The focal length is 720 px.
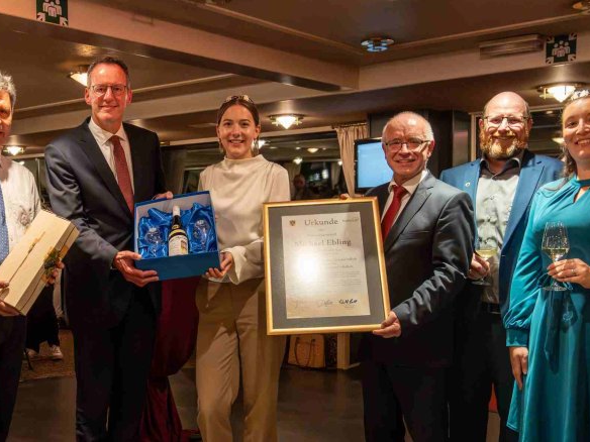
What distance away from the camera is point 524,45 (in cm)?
686

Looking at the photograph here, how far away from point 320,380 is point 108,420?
362 centimetres

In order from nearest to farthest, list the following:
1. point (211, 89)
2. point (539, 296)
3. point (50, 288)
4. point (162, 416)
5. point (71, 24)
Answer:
point (539, 296)
point (162, 416)
point (71, 24)
point (50, 288)
point (211, 89)

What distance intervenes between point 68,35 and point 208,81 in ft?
11.4

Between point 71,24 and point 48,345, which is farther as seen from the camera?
point 48,345

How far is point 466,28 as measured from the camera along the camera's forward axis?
6604 millimetres

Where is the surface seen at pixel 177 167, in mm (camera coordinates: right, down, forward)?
(-2374, -1092, 14308)

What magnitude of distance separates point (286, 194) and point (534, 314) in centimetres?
102

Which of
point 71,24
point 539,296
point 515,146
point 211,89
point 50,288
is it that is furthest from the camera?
point 211,89

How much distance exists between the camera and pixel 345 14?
5991 mm

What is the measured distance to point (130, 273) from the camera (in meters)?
2.57

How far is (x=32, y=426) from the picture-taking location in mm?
4747

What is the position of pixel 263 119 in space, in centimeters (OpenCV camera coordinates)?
(-48, -152, 1075)

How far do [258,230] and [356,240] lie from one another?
16.2 inches

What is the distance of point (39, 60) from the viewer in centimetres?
723

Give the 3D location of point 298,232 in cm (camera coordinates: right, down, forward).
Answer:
(1, 4, 271)

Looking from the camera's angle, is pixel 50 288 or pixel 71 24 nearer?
pixel 71 24

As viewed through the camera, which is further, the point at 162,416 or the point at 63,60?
the point at 63,60

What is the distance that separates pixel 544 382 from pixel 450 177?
0.99 metres

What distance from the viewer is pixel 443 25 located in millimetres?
6444

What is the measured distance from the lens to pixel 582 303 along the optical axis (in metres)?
2.39

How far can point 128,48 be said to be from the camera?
19.3 ft

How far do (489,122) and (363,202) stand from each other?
69 cm
